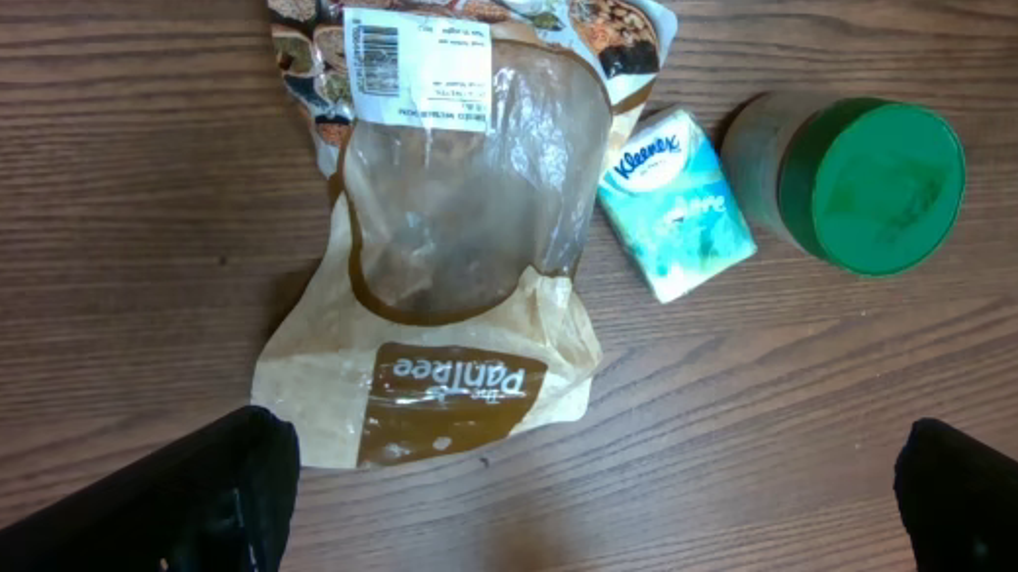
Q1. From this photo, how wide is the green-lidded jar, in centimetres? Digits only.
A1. 6.1

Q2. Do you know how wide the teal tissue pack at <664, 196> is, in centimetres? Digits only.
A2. 5.3

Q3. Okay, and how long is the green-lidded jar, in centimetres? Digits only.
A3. 9.6

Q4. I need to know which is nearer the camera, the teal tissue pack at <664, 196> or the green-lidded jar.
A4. green-lidded jar

